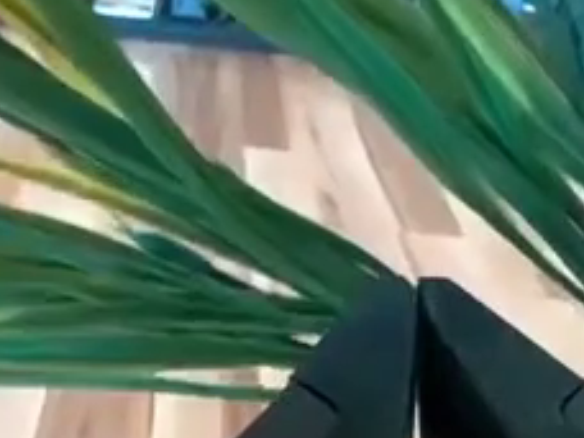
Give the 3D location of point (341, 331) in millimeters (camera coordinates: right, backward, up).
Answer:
(5, -86, -11)

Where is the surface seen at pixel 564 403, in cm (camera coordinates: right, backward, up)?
(2.3, -7.0, -1.6)

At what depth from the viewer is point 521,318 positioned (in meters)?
0.44

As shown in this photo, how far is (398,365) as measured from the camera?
0.08m

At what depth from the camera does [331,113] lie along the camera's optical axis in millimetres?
646

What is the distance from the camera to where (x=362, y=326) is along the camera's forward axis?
0.287ft

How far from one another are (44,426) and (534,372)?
0.29m

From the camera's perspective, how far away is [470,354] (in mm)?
80

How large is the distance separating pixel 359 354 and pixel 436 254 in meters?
0.41

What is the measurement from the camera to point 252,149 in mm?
572

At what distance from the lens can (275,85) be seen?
68.7 centimetres

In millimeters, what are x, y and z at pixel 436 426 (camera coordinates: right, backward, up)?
(15, -88, -22)

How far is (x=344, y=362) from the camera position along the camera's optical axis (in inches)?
3.11

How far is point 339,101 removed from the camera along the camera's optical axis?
2.196 feet

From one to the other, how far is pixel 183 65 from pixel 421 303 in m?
0.63
